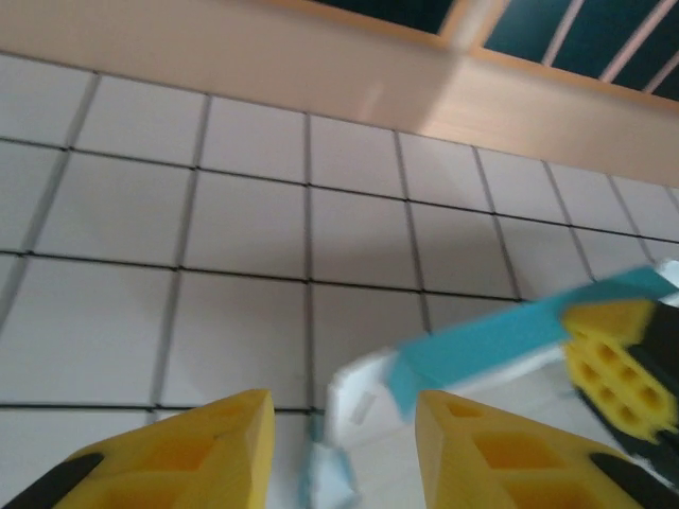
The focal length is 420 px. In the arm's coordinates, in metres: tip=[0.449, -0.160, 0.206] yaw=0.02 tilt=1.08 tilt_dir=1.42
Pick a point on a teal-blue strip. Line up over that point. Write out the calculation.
Teal-blue strip: pixel (435, 361)
Going straight down, the gripper lands at: (241, 488)
Gap right in the image ~ 0.067 m
Gap up in the image ~ 0.043 m
Image right, in the arm's axes = (cos(yaw), sin(yaw)) = (cos(0.02), sin(0.02)) = (1.000, 0.020)
Image up, in the arm's axes = (-sin(yaw), cos(yaw)) = (-0.020, 1.000)
Move = gap right * image right + gap up * image up = 0.067 * (1.000, 0.020) + 0.043 * (-0.020, 1.000) = (0.066, 0.044) m
Target = tip + move = (0.449, -0.160) + (0.066, 0.044) = (0.515, -0.116) m
Length of the move = sqrt(0.066**2 + 0.044**2) = 0.079 m
Lined up already (within 0.02 m)? 0.079 >= 0.02, so no
